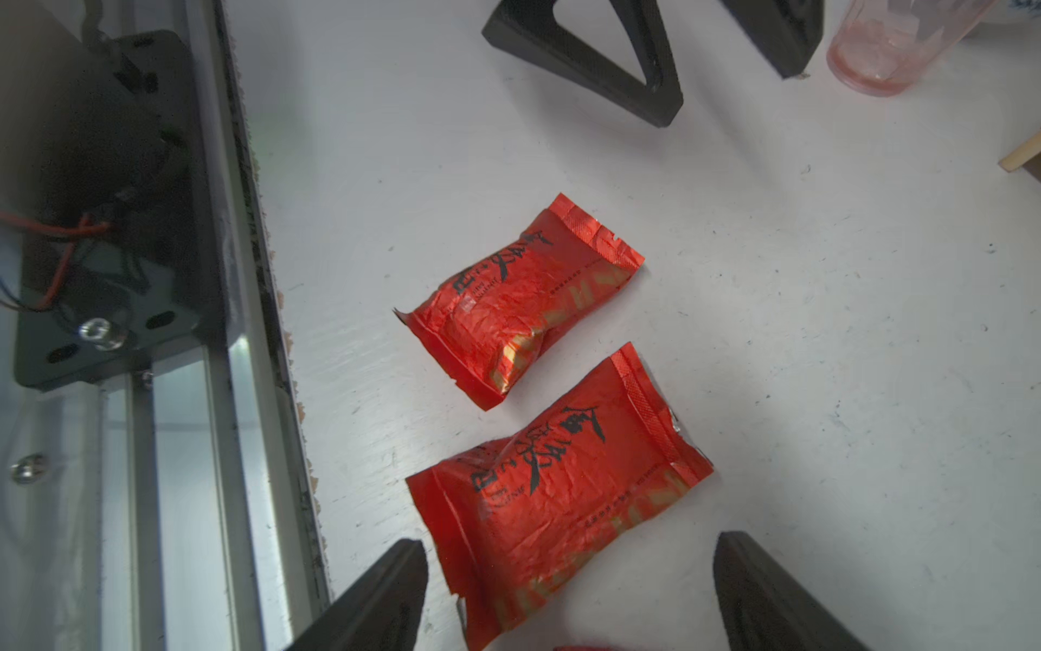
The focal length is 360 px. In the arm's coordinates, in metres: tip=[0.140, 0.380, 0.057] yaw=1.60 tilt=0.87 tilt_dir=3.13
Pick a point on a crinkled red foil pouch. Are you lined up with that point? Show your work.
Crinkled red foil pouch: pixel (507, 306)
Spot straight below the gripper: (540, 539)
Gap right in the picture ~ -0.014 m
Gap up in the picture ~ 0.075 m
Picture right, in the arm's axes = (cos(yaw), sin(yaw)) = (cos(1.60), sin(1.60)) = (-0.029, 1.000)
Picture up, in the arm's axes = (-sin(yaw), cos(yaw)) = (-1.000, -0.029)
Move = gap right * picture right + gap up * picture up = -0.014 * (-0.029, 1.000) + 0.075 * (-1.000, -0.029) = (-0.075, -0.016) m
Target = tip + move = (0.140, 0.380) + (-0.075, -0.016) = (0.065, 0.364) m
Distance to move = sqrt((-0.075)**2 + (-0.016)**2) = 0.077 m
Lined up (within 0.02 m)? 0.077 >= 0.02, so no
